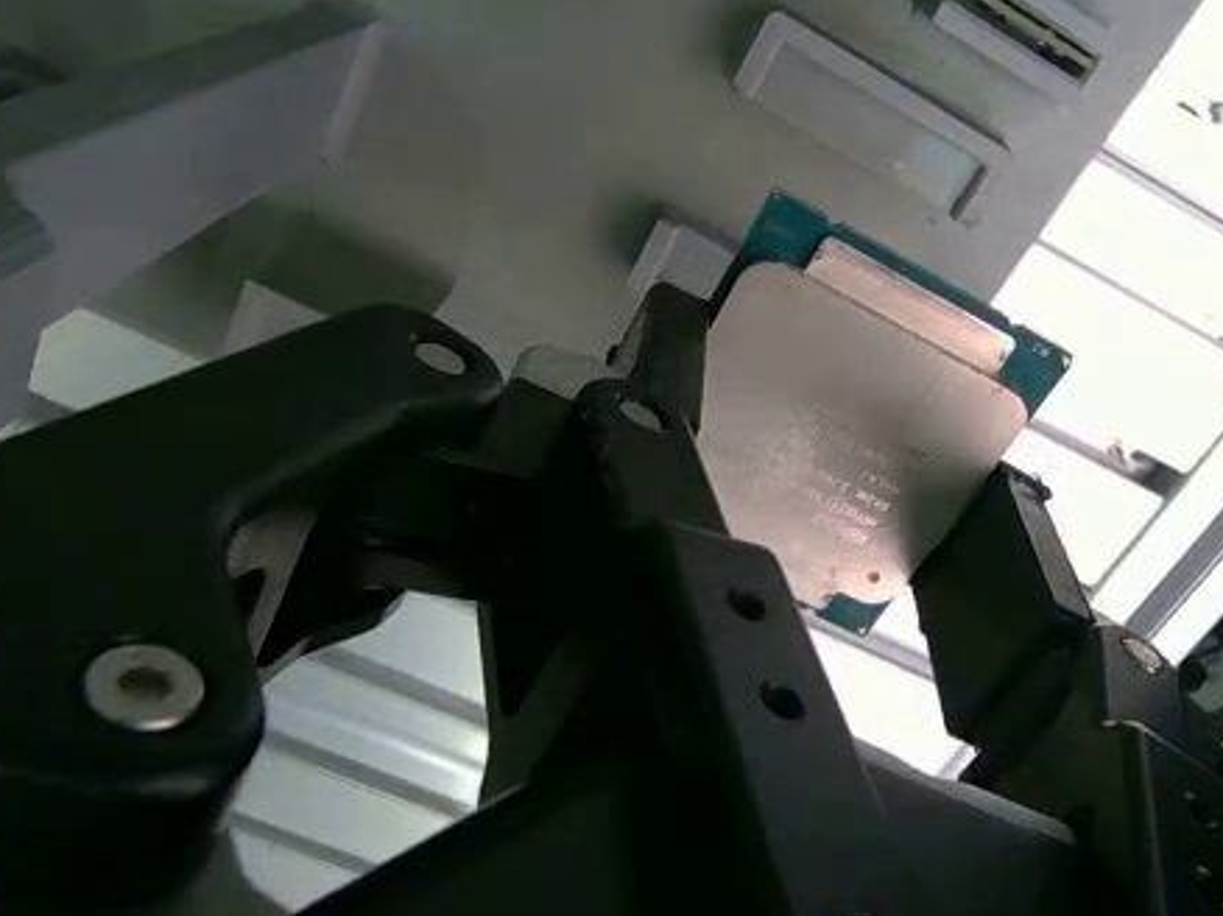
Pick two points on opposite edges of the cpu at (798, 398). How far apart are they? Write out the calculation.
Actual size ≈ 4.1 cm
Opposite edges: (704, 343), (969, 499)
Size in pixels = √((969 − 704)² + (499 − 343)²) = 308 px
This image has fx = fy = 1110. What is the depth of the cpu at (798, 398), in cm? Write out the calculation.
Distance = focal length × actual size ÷ size in pixels = 1110 × 4.1 ÷ 308 = 14.8 cm
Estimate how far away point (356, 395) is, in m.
0.093
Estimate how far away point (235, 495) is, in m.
0.077
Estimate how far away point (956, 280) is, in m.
0.249
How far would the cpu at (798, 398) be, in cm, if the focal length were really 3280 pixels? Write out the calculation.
Distance = focal length × actual size ÷ size in pixels = 3280 × 4.1 ÷ 308 = 43.7 cm
